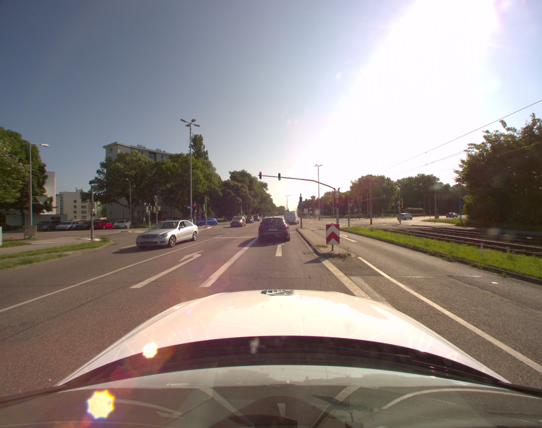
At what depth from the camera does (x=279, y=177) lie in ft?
80.4

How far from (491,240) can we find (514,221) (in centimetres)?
1263

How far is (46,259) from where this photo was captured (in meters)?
8.14

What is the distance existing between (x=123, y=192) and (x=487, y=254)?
55115mm

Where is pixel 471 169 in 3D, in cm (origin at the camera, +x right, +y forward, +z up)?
(2271, 2341, 497)

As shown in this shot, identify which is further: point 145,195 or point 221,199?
point 221,199

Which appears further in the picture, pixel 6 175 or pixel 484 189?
pixel 484 189

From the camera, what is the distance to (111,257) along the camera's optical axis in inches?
325

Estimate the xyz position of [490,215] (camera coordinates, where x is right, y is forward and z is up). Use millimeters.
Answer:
(24379, 22937, -265)

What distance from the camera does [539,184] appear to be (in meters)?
18.0

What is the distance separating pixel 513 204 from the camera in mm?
20457

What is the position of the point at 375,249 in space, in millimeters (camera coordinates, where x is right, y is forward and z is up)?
(4313, 8650, -1544)

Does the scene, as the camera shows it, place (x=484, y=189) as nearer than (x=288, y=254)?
No

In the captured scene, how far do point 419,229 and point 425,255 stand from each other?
16038 mm

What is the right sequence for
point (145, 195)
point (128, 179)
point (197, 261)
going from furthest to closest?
1. point (145, 195)
2. point (128, 179)
3. point (197, 261)

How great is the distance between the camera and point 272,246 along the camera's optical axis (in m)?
9.93

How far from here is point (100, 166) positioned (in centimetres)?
4525

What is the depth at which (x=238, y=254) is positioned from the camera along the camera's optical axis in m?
7.96

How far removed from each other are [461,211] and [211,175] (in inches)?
1919

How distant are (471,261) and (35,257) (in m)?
16.9

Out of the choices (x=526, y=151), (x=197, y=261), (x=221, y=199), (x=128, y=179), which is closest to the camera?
(x=197, y=261)

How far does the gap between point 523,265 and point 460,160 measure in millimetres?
28855

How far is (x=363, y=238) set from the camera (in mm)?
12664
